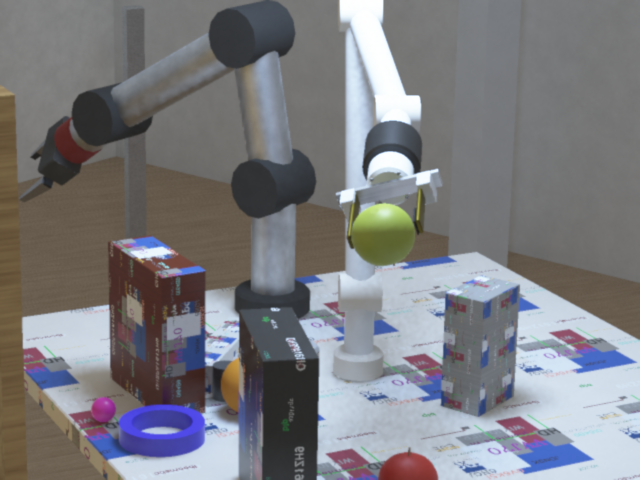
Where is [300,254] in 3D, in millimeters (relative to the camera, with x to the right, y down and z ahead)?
(-63, 47, 5841)

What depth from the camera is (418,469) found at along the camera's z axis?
204.4 cm

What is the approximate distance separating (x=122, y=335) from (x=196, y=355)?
13.1cm

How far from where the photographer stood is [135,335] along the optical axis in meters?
2.340

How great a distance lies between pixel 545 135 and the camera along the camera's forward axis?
5726 millimetres

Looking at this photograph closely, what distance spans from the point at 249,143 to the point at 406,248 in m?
0.603

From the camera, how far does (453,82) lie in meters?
5.899

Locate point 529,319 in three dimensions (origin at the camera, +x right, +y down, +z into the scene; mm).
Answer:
(312, 118, 2690)

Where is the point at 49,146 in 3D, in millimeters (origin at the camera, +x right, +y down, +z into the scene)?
(-430, -149, 2871)

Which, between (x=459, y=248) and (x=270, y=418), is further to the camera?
(x=459, y=248)

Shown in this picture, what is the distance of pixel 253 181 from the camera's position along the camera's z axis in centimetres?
260.7

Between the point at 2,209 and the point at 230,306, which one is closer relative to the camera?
the point at 2,209

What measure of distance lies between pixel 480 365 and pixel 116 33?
184.69 inches

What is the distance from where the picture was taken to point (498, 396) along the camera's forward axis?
7.765 feet

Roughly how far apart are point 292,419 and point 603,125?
3776 millimetres

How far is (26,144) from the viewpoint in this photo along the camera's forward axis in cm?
657.1

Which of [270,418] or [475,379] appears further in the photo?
[475,379]

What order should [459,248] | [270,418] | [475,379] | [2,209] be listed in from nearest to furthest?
[2,209]
[270,418]
[475,379]
[459,248]

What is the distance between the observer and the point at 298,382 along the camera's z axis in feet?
6.398

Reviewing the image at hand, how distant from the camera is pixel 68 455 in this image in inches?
170.42

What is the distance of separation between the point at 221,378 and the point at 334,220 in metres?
3.862

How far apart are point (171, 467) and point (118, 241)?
1.154 ft

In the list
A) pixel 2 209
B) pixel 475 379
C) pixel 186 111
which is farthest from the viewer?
pixel 186 111
